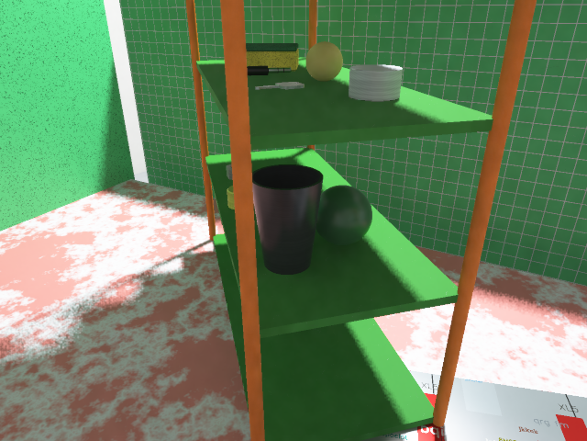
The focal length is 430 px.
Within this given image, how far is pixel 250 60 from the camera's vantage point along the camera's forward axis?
0.582 m

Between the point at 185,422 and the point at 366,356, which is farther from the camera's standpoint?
the point at 366,356

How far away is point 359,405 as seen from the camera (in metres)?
0.486

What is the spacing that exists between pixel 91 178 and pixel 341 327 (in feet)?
2.519

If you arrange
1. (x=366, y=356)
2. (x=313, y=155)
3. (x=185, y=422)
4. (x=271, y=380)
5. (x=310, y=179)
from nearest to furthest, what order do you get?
1. (x=310, y=179)
2. (x=185, y=422)
3. (x=271, y=380)
4. (x=366, y=356)
5. (x=313, y=155)

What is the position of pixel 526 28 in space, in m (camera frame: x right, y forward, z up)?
(0.161, 0.296, 0.132)

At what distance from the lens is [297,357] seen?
0.553 metres

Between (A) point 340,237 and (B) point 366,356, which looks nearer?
(A) point 340,237

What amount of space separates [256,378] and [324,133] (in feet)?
0.709

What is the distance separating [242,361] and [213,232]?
1.146ft

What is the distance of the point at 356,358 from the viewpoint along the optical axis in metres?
0.551

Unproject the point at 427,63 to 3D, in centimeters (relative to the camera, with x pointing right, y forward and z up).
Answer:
(23.9, 76.5, 27.8)

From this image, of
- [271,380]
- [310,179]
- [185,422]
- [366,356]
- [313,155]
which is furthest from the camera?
[313,155]

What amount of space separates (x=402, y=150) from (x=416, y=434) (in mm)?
539

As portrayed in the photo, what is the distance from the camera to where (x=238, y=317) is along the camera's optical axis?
0.626m

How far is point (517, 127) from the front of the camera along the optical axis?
73.5 cm

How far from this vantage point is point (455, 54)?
738mm

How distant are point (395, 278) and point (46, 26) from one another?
35.21 inches

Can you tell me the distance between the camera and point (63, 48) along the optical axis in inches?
36.63

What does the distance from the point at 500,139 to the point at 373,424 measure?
1.050 feet

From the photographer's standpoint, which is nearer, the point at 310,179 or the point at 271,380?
the point at 310,179

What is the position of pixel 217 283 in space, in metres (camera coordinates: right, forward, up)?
(-0.127, 0.722, -0.105)

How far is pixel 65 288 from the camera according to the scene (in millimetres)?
709
